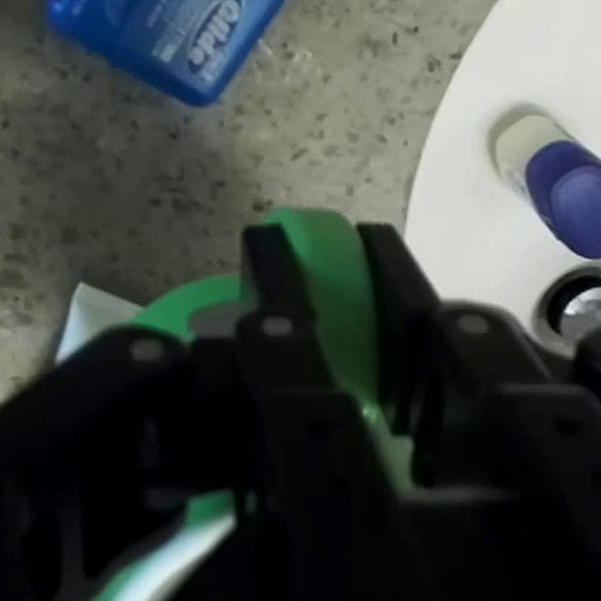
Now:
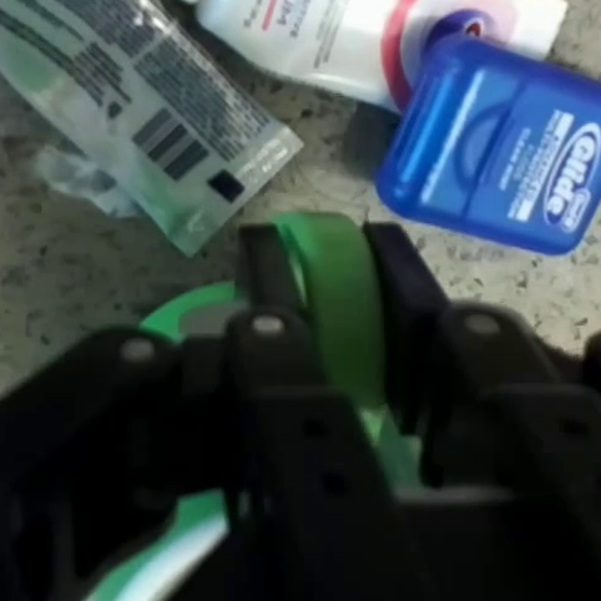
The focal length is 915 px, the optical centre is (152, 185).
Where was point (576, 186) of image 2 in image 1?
[218, 43]
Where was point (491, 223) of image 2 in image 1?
[137, 57]
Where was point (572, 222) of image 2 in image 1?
[211, 77]
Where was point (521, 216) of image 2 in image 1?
[164, 57]
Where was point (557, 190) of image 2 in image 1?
[200, 42]
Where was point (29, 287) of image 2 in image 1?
out of view
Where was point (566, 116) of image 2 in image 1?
out of view
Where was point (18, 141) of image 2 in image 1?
out of view
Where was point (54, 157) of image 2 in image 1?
out of view
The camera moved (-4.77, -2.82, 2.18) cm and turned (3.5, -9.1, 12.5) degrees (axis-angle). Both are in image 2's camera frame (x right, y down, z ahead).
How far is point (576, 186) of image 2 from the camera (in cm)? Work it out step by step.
Same point in image 1: (218, 43)
Lens distortion: small
With the camera's turn undone = (218, 43) rotated by (-3.5, 9.1, -12.5) degrees = (338, 70)
Shift in x = 338 − 576 = -238 px
Pixels from centre = 338 − 152 = 186 px
Depth = (focal length × move right − pixels from centre × move ahead) / shift = (915 × (-4.77) − 186 × 2.18) / (-238) = (-4364.55 − 405.48) / (-238) = -4770.03 / (-238) = 20.0 cm
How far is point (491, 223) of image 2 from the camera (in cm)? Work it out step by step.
Same point in image 1: (137, 57)
Lens distortion: small
With the camera's turn undone = (137, 57) rotated by (-3.5, 9.1, -12.5) degrees = (260, 103)
Shift in x = 260 − 491 = -231 px
Pixels from centre = 260 − 152 = 108 px
Depth = (focal length × move right − pixels from centre × move ahead) / shift = (915 × (-4.77) − 108 × 2.18) / (-231) = (-4364.55 − 235.44) / (-231) = -4599.99 / (-231) = 19.9 cm
